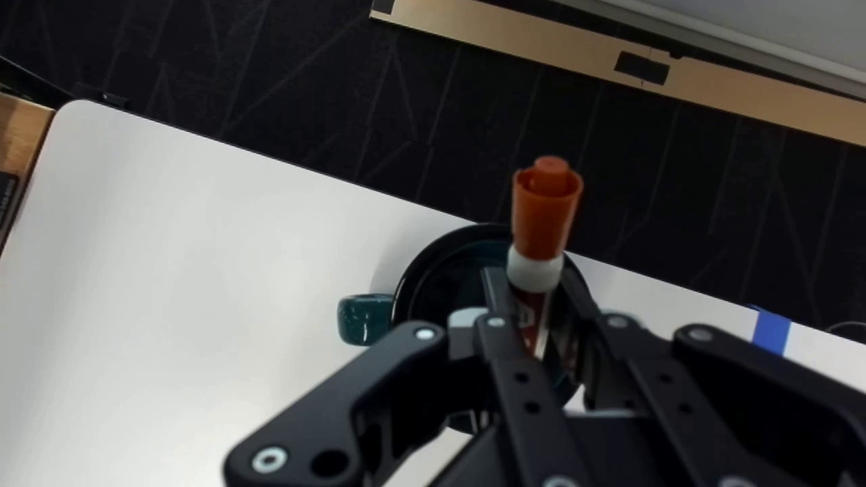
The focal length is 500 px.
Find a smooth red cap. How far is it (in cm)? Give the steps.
Pixel: (549, 184)
Opposite edges: (545, 260), (549, 156)
Apparent size = √((549 − 545)² + (260 − 156)²) = 104 px
Actual size ≈ 3.1 cm
Distance from the camera = focal length × actual size / apparent size = 500 × 3.1 / 104 = 14.9 cm
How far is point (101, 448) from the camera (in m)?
0.32
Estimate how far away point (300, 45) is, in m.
1.11
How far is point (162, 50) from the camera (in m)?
1.10
